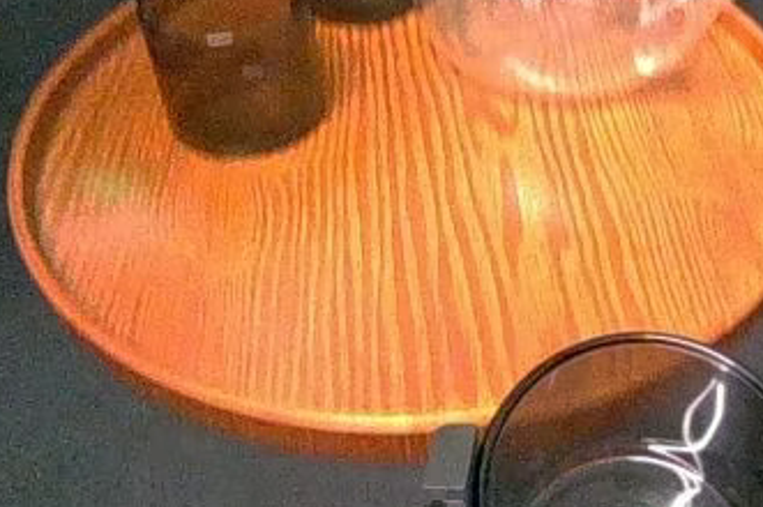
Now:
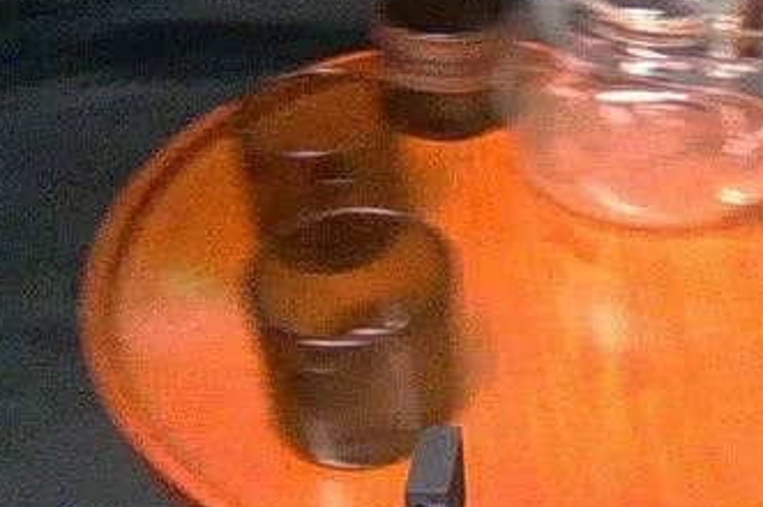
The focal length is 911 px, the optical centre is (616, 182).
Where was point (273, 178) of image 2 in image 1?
[184, 68]
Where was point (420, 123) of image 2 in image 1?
[332, 7]
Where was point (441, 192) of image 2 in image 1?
[357, 75]
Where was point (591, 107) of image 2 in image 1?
out of view
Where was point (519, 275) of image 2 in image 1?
[440, 150]
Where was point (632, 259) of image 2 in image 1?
[549, 129]
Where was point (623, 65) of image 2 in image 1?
out of view
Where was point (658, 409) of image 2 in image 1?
[578, 264]
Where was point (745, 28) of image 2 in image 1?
out of view
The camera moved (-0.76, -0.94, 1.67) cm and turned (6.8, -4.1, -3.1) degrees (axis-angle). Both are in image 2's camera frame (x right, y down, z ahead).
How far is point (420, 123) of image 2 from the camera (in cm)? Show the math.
In image 1: (332, 7)
Lens distortion: small
With the camera's turn undone = (332, 7) rotated by (-6.8, 4.1, 3.1) degrees = (413, 107)
Parallax in y = 107 - 123 = -16 px
Pixels from centre = 107 - 182 = -75 px
Depth = (focal length * move down - pixels from centre * move ahead) / parallax = (911 * (-0.94) - (-75) * 1.67) / (-16) = (-856.34 - (-125.25)) / (-16) = -731.09 / (-16) = 45.7 cm
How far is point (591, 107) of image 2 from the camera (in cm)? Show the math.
In image 1: out of view, so can't triangulate
Depth ≈ 38.8 cm
